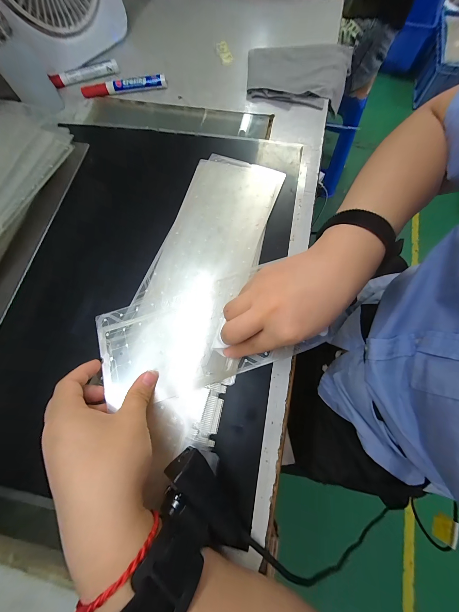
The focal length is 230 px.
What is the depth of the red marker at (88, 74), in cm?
39.1
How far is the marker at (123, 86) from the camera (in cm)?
37.8
